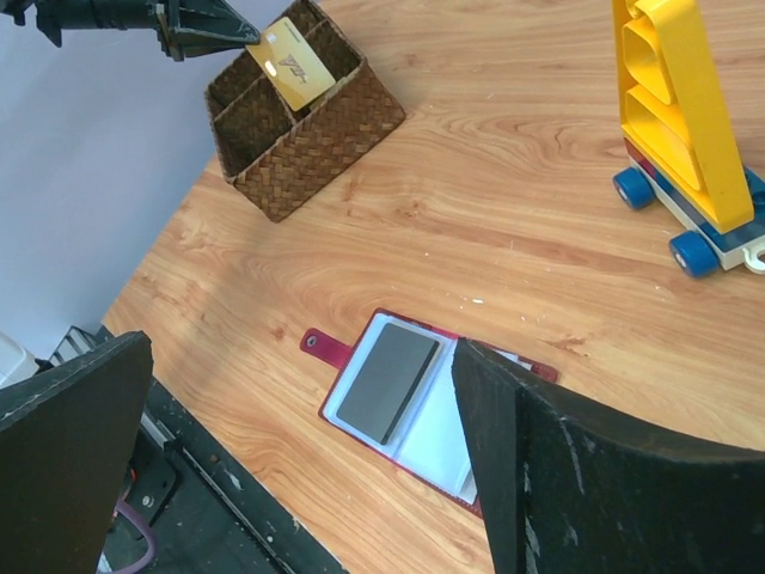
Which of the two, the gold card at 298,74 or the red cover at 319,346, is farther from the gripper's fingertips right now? gold card
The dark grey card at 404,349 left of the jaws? No
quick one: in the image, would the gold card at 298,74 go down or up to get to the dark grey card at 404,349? down
